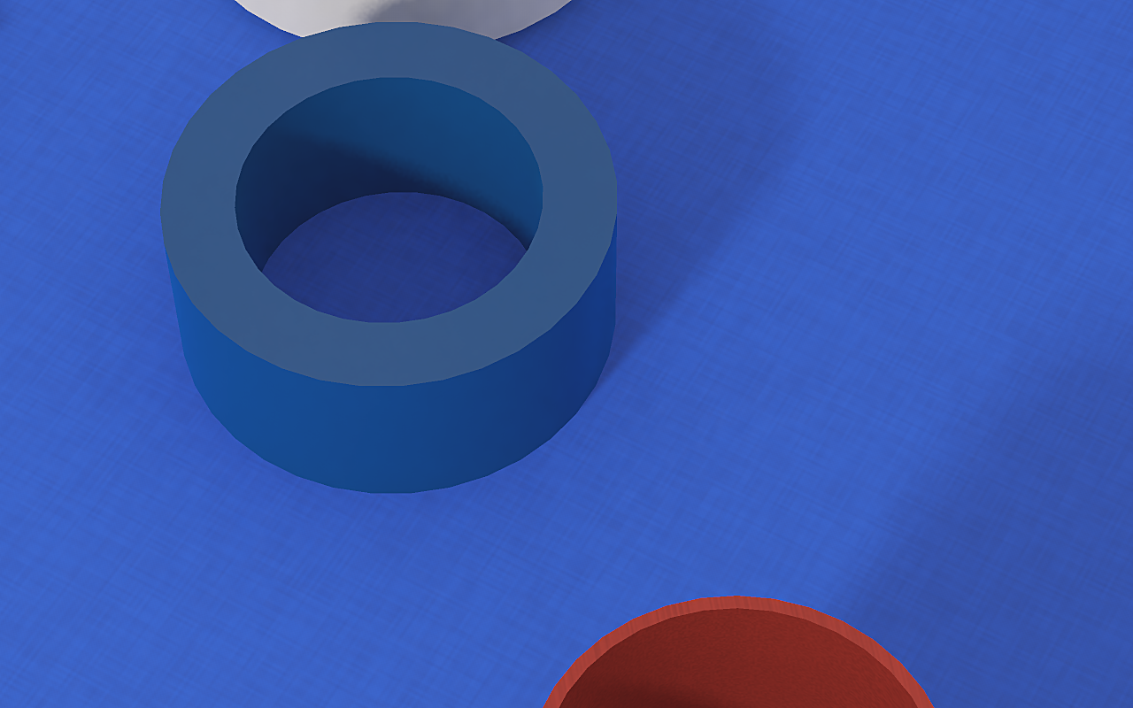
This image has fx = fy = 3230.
1. The spot at pixel (417, 34) is further than the spot at pixel (694, 696) by how much? No need to be exact. Say it as you would aloud.
Thirteen centimetres.
2. Checking: how far is the spot at pixel (792, 514) from my camera right now? No need to be exact. Say it as you would aloud.
Eighty centimetres.
3. What distance separates the spot at pixel (1067, 508) from the spot at pixel (1067, 39)? No need to be exact. Say it as you would aloud.
Fifteen centimetres.
4. Does the spot at pixel (937, 661) lie beyond 40 centimetres of the camera? Write 1 for yes and 0 for no.
1
5. Tell me how far into the scene the spot at pixel (1067, 39) sits, measured from the camera. No need to be exact. Say it as you would aloud.
Eighty-nine centimetres.
6. Tell me the distance from the viewpoint to the spot at pixel (1067, 508). No need to be exact. Say it as you would aloud.
Eighty centimetres.
